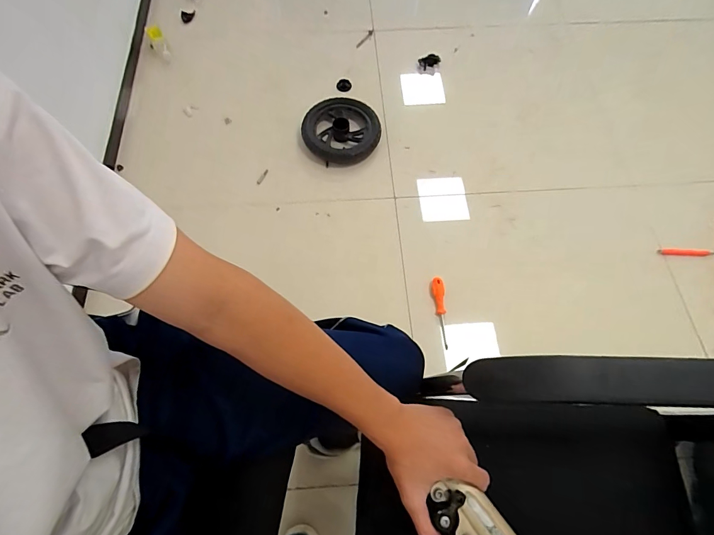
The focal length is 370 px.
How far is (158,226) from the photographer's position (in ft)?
0.904

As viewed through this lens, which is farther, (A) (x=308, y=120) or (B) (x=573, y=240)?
(A) (x=308, y=120)

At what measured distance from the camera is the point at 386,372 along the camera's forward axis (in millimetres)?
517

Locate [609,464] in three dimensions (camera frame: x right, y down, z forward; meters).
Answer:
(0.352, 0.275, 0.516)

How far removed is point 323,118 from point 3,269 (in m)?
1.186

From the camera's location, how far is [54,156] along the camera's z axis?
0.232 metres

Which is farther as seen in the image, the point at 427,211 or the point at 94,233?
the point at 427,211

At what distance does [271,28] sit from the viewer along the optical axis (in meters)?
1.530

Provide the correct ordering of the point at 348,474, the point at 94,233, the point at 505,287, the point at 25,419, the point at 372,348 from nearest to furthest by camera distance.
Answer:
the point at 94,233
the point at 25,419
the point at 372,348
the point at 348,474
the point at 505,287

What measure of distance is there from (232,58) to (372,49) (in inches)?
21.63

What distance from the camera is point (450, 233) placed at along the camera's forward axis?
1186mm

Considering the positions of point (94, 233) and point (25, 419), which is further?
point (25, 419)

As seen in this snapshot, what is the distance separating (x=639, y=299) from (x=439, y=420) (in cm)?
97.0

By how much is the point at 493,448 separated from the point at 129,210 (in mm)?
515

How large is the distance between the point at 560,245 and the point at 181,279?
112.6cm

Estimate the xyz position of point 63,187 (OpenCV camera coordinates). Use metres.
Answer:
(-0.186, -0.050, 0.234)

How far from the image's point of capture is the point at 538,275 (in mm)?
1087

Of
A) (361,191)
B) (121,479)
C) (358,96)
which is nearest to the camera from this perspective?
(121,479)

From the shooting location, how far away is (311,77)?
1.442m

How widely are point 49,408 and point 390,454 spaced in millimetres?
314

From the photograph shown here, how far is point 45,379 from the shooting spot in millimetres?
275

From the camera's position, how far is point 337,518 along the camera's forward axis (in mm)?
1052

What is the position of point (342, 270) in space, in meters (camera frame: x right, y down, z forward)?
(-0.045, 0.010, 1.116)
